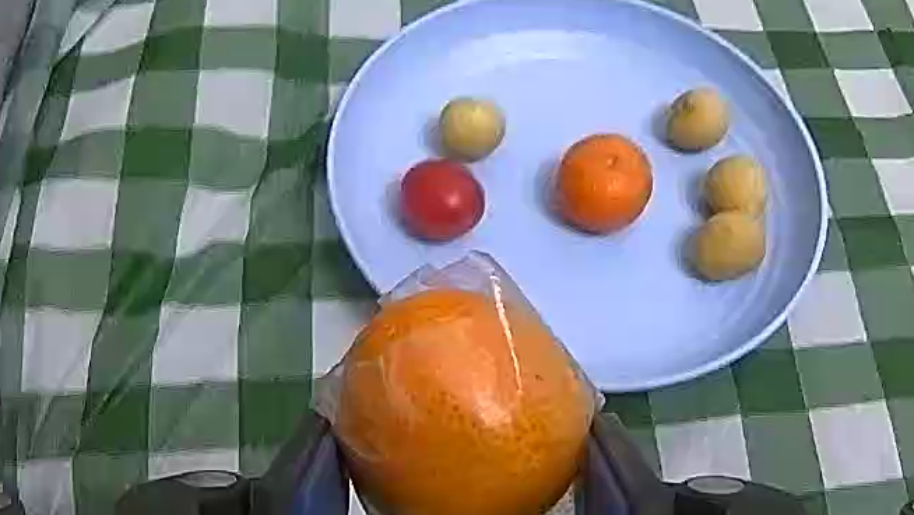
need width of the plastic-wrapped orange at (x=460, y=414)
3.2 centimetres

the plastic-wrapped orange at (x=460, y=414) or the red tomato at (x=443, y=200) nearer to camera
The plastic-wrapped orange

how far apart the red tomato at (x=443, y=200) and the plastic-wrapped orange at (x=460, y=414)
25.5 centimetres

